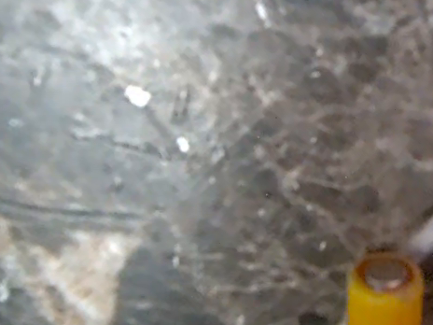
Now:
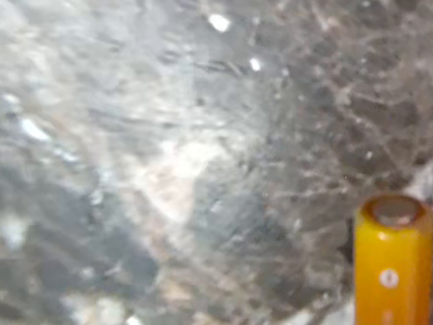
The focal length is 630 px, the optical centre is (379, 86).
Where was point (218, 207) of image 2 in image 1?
[147, 303]
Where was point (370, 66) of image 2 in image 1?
[321, 146]
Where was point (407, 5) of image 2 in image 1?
[365, 75]
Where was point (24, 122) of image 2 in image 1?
out of view
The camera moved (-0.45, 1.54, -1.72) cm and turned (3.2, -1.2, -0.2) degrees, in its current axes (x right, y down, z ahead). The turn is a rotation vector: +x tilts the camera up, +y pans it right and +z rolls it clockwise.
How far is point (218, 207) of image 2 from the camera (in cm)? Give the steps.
Same point in image 1: (147, 303)
Lens distortion: small, but non-square pixels can throw off triangulation
Depth ≈ 10.9 cm
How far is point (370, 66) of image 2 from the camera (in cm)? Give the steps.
Same point in image 1: (321, 146)
Lens distortion: small
Without the rotation = (321, 146) rotated by (-3.2, 1.2, 0.2) degrees = (334, 181)
Parallax in y = 181 - 66 = 115 px
Pixels from centre = 181 - 86 = 95 px
Depth = (focal length × move down - pixels from centre × move ahead) / parallax = (630 × 1.54 - 95 × (-1.72)) / 115 = (970.2 - (-163.4)) / 115 = 1133.6 / 115 = 9.9 cm
